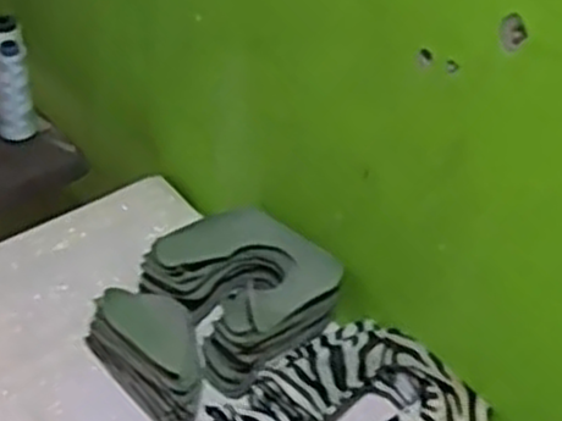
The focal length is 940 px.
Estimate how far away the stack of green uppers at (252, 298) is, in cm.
85.8
